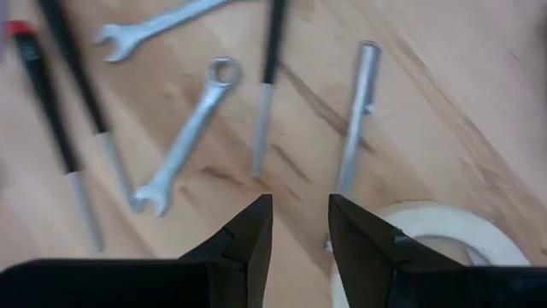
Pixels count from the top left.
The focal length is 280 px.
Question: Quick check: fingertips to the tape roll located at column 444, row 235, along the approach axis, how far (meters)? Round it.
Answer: 0.04 m.

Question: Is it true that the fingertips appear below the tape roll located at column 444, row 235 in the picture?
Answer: No.

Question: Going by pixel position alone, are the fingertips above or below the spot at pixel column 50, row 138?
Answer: Below.

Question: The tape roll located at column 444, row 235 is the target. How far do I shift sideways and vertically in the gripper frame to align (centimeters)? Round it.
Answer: 9 cm to the right; 4 cm down.

